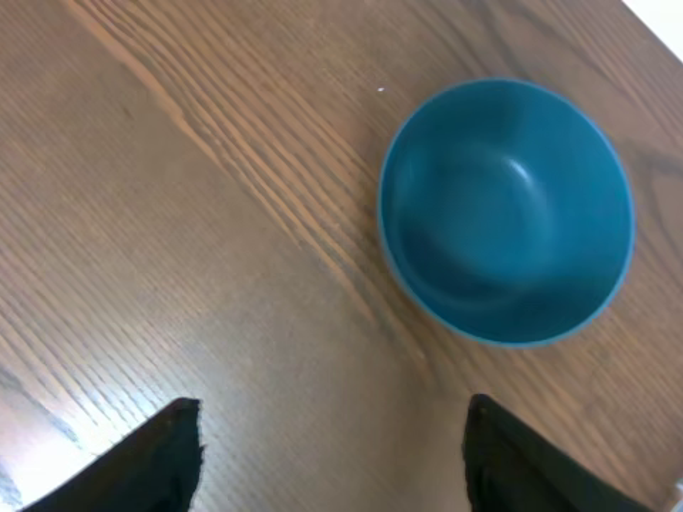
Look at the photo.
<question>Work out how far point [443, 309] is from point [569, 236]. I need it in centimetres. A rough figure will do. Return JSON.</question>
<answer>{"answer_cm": 11}</answer>
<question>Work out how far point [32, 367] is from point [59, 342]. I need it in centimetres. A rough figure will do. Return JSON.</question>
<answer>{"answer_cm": 2}</answer>
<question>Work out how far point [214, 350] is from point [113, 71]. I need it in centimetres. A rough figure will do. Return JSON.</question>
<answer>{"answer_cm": 21}</answer>
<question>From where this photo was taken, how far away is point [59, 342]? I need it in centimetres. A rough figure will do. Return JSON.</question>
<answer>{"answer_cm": 29}</answer>
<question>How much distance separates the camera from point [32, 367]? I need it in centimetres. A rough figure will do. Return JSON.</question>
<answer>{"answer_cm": 29}</answer>
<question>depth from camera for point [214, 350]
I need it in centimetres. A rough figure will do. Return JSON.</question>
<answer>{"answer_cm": 31}</answer>
